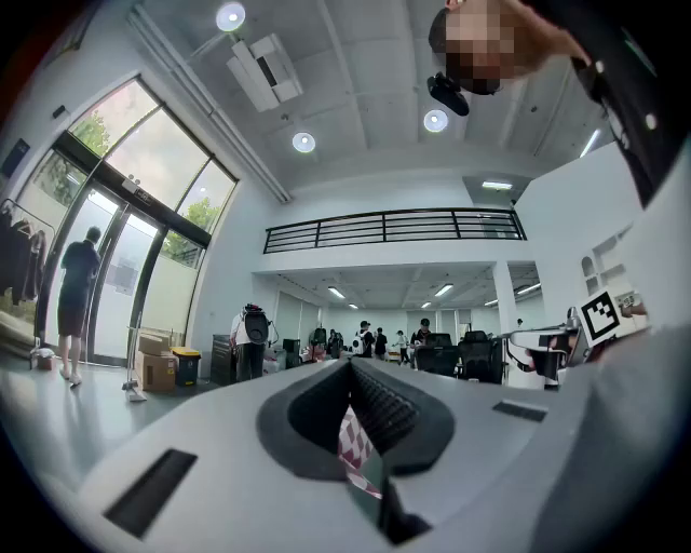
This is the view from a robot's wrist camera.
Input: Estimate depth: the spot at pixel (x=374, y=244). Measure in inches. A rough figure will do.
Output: Close to 121 in.
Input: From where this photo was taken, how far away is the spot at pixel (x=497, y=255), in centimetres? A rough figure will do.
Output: Approximately 236 cm.
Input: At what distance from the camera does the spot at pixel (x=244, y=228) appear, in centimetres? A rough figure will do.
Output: That's 349 cm.
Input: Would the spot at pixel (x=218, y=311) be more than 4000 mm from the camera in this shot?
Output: No
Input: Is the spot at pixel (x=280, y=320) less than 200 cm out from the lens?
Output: No
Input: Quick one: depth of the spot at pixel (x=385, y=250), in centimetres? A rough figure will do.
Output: I'd say 297 cm.
